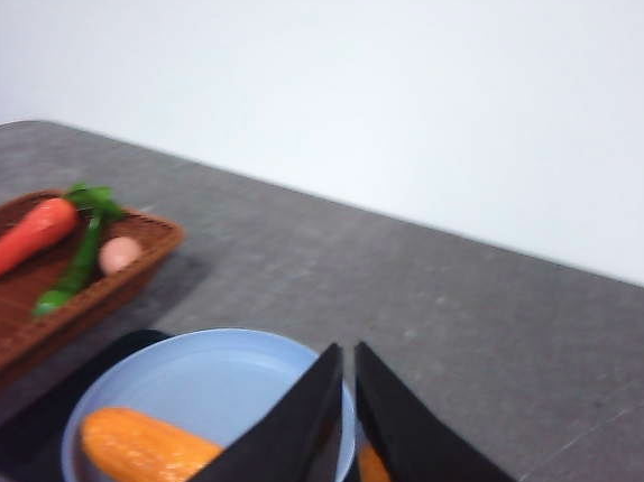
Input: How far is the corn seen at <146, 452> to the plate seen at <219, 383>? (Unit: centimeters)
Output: 11.1 centimeters
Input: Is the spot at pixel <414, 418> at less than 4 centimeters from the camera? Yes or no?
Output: no
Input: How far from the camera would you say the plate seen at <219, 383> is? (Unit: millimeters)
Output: 430 millimeters
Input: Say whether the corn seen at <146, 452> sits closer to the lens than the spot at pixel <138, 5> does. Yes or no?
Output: yes
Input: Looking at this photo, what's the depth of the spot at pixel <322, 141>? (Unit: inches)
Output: 30.4 inches
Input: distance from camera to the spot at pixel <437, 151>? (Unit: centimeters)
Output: 70.6 centimeters
